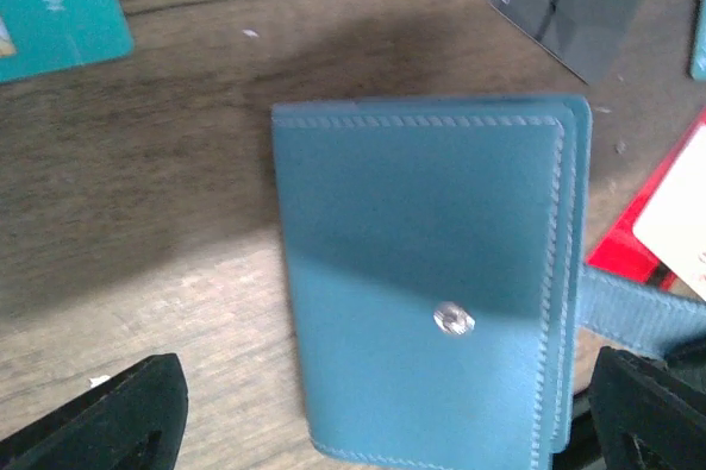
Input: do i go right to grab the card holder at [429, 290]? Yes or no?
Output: Yes
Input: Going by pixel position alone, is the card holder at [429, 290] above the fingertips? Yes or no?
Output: Yes
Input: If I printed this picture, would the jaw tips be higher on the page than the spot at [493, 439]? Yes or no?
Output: Yes
